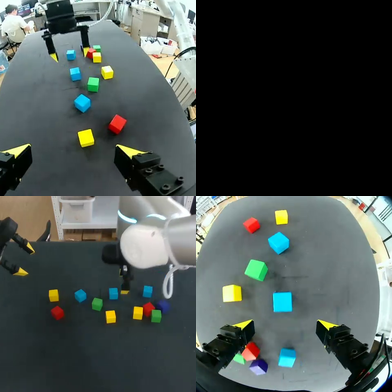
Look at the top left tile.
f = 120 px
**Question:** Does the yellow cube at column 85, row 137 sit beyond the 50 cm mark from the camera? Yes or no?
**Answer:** No

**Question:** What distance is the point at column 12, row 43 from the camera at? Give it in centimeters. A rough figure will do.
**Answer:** Approx. 155 cm

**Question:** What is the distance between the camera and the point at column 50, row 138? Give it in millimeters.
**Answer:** Approx. 259 mm

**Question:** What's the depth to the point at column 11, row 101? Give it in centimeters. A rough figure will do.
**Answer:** Approx. 32 cm

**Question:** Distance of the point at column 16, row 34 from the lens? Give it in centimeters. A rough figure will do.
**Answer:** Approx. 134 cm

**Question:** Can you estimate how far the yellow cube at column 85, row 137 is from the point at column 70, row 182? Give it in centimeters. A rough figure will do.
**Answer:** Approx. 11 cm

